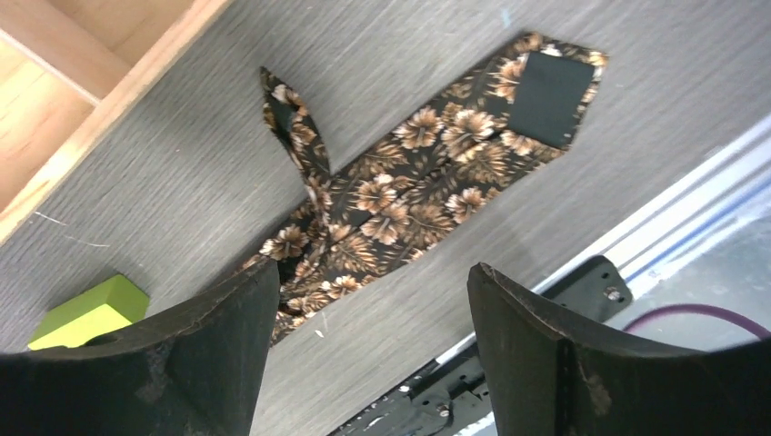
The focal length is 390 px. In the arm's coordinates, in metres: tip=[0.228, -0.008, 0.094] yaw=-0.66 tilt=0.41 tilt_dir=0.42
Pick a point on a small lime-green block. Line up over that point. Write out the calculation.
Small lime-green block: pixel (108, 308)
Spot straight below the gripper: (345, 185)
Offset right in the picture ~ -0.129 m
Offset up in the picture ~ -0.051 m
Picture right, in the arm's axes = (cos(yaw), sin(yaw)) = (cos(-0.66), sin(-0.66)) = (0.790, -0.613)
Picture up, in the arm's axes = (-sin(yaw), cos(yaw)) = (0.613, 0.790)
Move = offset right * picture right + offset up * picture up = -0.129 * (0.790, -0.613) + (-0.051) * (0.613, 0.790) = (-0.133, 0.039) m
New position = tip + move = (0.228, -0.008) + (-0.133, 0.039) = (0.095, 0.031) m
Distance to move = sqrt((-0.133)**2 + 0.039**2) = 0.139 m
Lined up already (within 0.02 m)? 0.139 >= 0.02, so no
